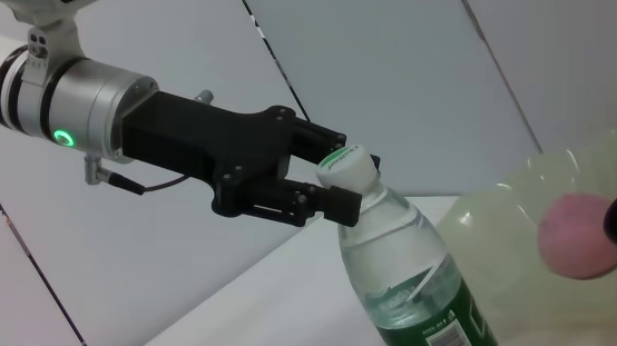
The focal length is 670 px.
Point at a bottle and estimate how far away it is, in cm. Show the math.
Position in the image: (415, 292)
Opposite edges: (355, 291), (445, 243)
Span in pixels = √((445 − 355)² + (291 − 243)²) = 102 px
Actual span ≈ 5.9 cm
Distance from the camera = focal length × actual span ÷ span in pixels = 670 × 5.9 ÷ 102 = 38.8 cm
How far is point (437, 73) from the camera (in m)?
0.691
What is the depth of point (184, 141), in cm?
38.6
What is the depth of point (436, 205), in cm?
77.6
